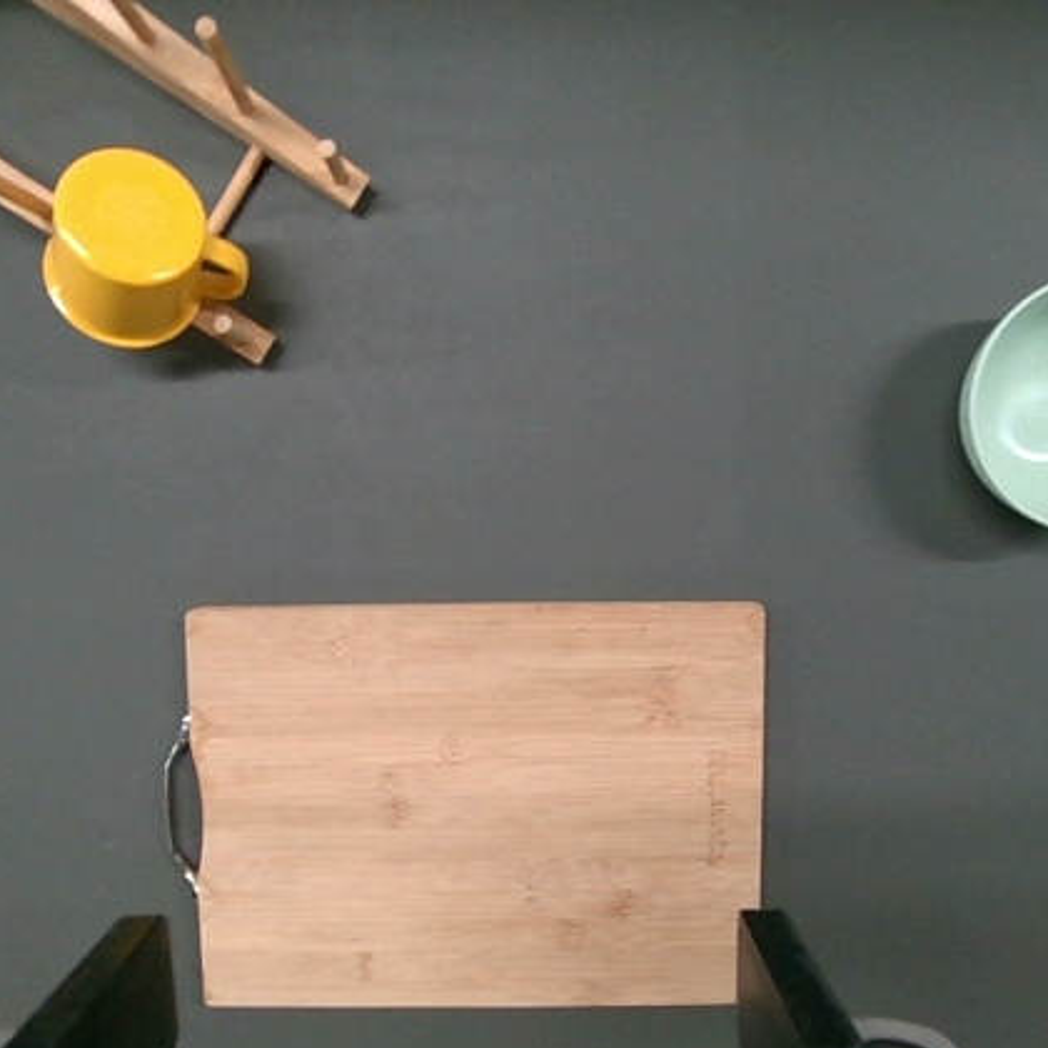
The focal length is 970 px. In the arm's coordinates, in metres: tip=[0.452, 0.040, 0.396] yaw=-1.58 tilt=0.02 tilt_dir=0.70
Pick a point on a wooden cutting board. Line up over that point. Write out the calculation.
Wooden cutting board: pixel (475, 797)
Going straight down, the gripper lands at: (513, 670)
Offset right in the image ≈ -0.022 m
Offset up in the image ≈ -0.073 m
Image right, in the arm's axes = (cos(yaw), sin(yaw)) = (cos(-1.58), sin(-1.58)) = (-0.009, -1.000)
Image up, in the arm's axes = (-sin(yaw), cos(yaw)) = (1.000, -0.009)
Move = offset right * image right + offset up * image up = -0.022 * (-0.009, -1.000) + (-0.073) * (1.000, -0.009) = (-0.073, 0.023) m
New position = tip + move = (0.452, 0.040) + (-0.073, 0.023) = (0.379, 0.063) m
Length of the move = sqrt((-0.073)^2 + 0.023^2) = 0.077 m
Lined up before the move (within 0.02 m)? 0.077 >= 0.02, so no
